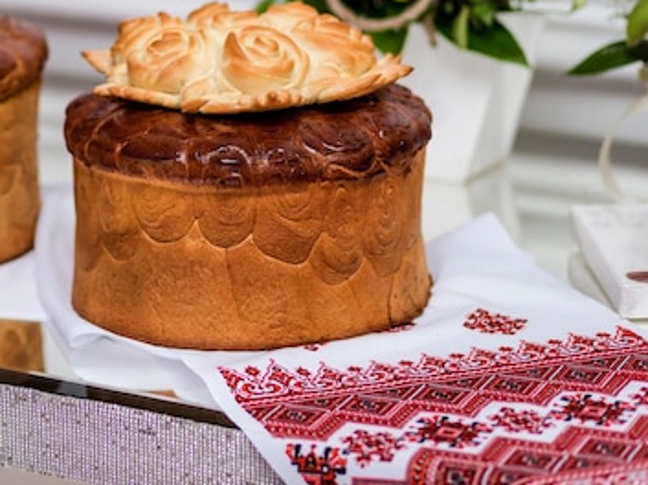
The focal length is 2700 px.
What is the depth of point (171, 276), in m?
1.74
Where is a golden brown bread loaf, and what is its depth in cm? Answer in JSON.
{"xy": [248, 219], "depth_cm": 171.8}
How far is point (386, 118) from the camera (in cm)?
174.5
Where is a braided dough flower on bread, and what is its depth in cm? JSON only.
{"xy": [241, 61], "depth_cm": 173.1}
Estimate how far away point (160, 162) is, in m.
1.72
